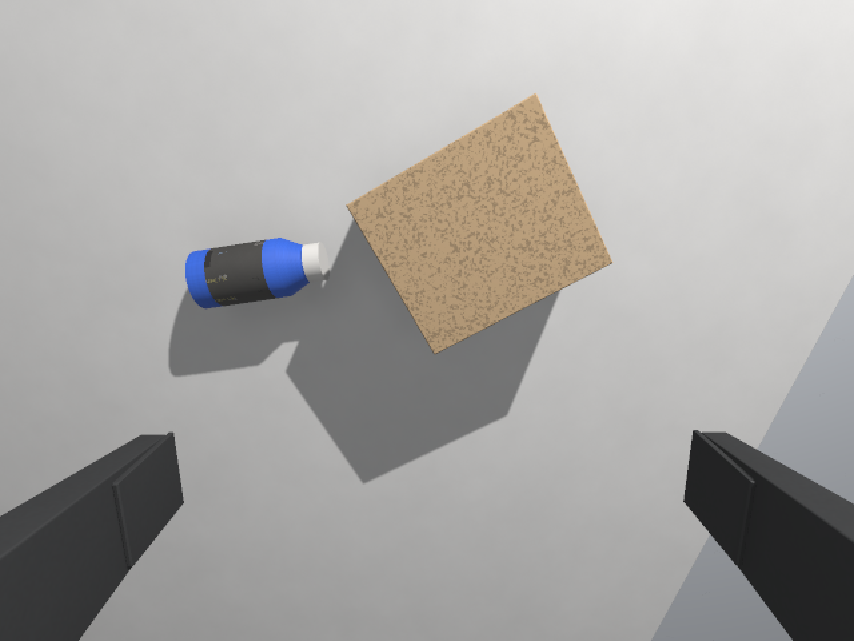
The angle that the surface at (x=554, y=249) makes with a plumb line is 90°.
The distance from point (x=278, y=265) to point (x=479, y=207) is 0.16 m.
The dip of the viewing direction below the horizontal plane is 72°.
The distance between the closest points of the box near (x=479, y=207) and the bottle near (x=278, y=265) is 0.04 m.
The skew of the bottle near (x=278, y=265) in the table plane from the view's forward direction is 78°.
